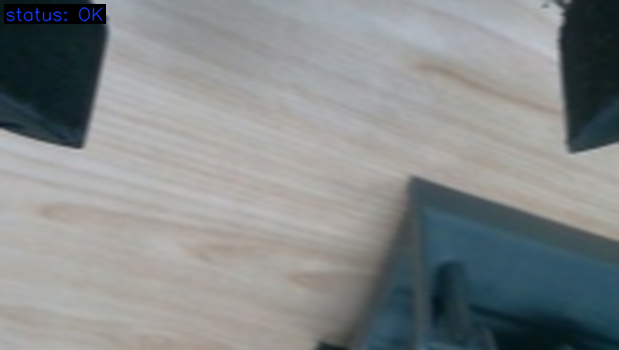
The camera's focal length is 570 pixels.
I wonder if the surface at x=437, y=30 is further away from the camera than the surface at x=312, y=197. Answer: Nope
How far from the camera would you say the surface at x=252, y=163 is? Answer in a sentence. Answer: The z-distance from the camera to the surface at x=252, y=163 is 176 mm.
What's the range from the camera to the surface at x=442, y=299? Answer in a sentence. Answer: The distance from the camera to the surface at x=442, y=299 is 167 mm.
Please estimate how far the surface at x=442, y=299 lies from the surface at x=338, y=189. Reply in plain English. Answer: Straight-line distance, the surface at x=442, y=299 to the surface at x=338, y=189: 46 mm.
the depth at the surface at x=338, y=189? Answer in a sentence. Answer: The estimated depth of the surface at x=338, y=189 from the camera is 180 mm.
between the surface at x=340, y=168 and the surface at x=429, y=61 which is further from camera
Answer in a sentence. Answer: Measured from the camera, the farther of the surface at x=340, y=168 and the surface at x=429, y=61 is the surface at x=340, y=168.
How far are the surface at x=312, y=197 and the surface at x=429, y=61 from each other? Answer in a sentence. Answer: The surface at x=312, y=197 and the surface at x=429, y=61 sit about 59 mm from each other.
